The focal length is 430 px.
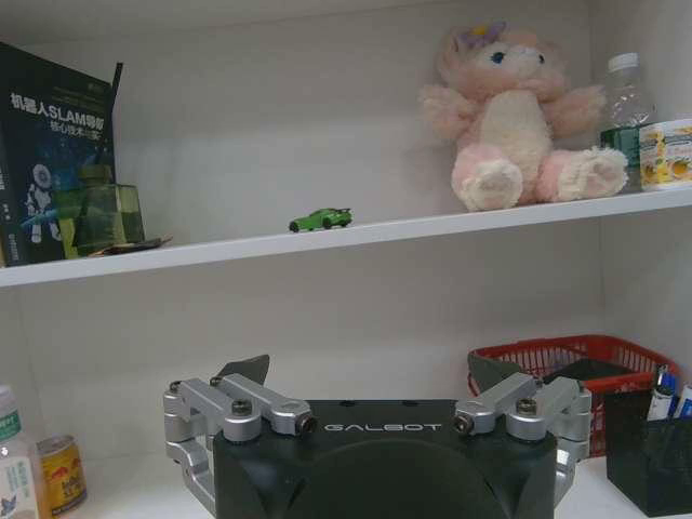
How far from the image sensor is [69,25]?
0.59 m

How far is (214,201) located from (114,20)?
0.28m

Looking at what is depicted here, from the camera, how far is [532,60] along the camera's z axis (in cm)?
55.7

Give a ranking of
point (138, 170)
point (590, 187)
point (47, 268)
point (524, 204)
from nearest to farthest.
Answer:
point (47, 268) < point (590, 187) < point (524, 204) < point (138, 170)

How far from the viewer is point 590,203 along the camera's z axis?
1.496ft

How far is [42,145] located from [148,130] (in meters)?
0.16

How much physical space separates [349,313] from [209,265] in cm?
24.1

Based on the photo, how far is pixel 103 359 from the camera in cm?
69.8

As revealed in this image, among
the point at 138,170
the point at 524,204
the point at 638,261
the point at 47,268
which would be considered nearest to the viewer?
the point at 47,268

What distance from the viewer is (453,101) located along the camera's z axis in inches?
22.08

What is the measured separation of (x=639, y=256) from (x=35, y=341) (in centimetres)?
95.1

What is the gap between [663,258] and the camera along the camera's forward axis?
1.872 feet

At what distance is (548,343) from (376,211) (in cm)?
36.2

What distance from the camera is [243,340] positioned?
70.2 centimetres

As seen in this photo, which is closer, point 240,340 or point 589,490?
point 589,490

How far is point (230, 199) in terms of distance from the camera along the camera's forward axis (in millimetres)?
676

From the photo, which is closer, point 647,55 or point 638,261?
point 647,55

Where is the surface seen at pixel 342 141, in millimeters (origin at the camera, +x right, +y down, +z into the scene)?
(-9, -196, 672)

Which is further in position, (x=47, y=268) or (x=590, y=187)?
(x=590, y=187)

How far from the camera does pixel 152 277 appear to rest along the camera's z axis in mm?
687

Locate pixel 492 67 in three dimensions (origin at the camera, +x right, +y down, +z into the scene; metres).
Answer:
(0.196, -0.267, 0.572)

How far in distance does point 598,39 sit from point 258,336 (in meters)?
0.71

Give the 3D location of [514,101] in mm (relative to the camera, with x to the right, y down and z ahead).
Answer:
(220, -218, 561)
